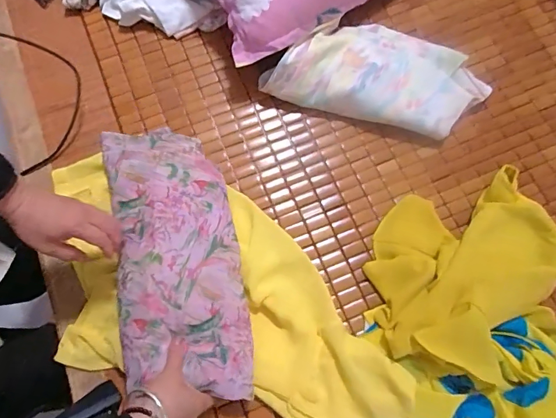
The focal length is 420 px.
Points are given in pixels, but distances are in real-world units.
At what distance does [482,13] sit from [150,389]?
0.783 metres

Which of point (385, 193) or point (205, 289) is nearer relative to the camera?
point (205, 289)

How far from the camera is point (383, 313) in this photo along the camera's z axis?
597mm

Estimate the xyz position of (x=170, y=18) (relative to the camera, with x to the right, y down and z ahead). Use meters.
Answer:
(-0.180, -0.318, 0.665)

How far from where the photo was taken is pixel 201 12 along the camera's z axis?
67.5 centimetres

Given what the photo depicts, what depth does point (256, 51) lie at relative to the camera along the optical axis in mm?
598

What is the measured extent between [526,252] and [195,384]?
1.543ft

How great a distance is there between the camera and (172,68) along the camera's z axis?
673mm

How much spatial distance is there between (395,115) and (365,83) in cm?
6.7

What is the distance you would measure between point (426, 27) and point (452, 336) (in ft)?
1.677

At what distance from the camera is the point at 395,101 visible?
0.642 meters

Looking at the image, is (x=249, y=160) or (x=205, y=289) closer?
(x=205, y=289)

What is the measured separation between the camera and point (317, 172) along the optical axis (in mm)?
658

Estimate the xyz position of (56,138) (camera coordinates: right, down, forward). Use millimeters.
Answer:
(-358, -113, 633)

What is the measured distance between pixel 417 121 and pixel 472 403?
389 mm

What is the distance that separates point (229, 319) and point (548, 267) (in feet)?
1.422

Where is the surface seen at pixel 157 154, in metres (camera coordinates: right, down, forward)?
(-0.175, -0.078, 0.580)

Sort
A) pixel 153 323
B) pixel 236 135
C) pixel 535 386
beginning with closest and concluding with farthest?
pixel 153 323 → pixel 535 386 → pixel 236 135

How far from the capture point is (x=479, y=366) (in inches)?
20.62

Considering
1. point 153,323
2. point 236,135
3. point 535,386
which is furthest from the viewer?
point 236,135

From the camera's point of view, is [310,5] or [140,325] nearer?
[140,325]

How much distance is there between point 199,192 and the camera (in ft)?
1.895

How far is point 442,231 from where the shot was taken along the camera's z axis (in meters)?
0.620
